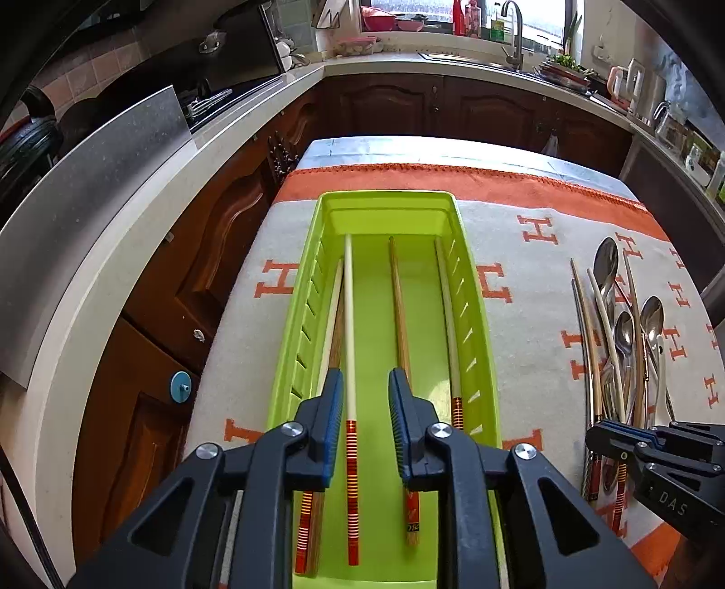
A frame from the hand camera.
- Which is nearer to us in this shot, point 182,122 or point 164,495?
- point 164,495
- What's the depth to point 154,329? Report lengths in centimeters.
- ~22.4cm
- Tell me whether point 283,468 is closer to the camera than point 456,424. (Y/N)
- Y
